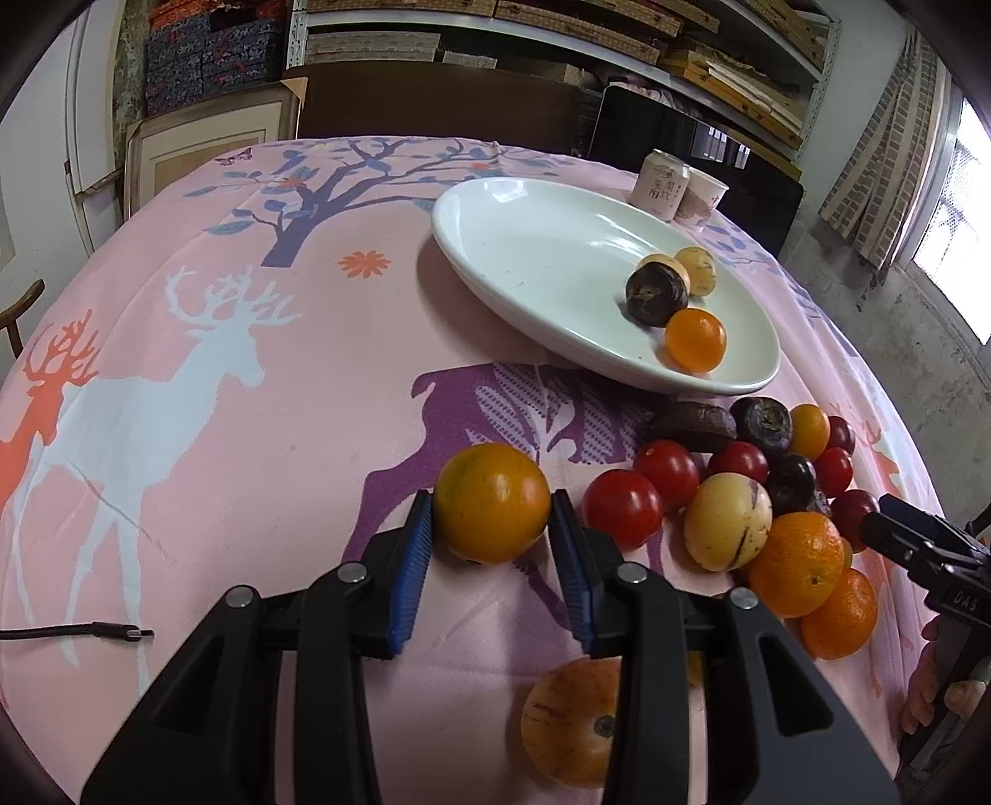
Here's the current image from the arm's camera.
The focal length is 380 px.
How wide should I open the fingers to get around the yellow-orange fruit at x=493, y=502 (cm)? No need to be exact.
Just about 3 cm.
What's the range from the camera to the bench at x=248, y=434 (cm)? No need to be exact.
It's roughly 13 cm from the lens.
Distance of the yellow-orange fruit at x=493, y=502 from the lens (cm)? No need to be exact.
Somewhere near 10 cm.
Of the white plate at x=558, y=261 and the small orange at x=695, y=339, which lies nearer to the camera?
The small orange sits closer.
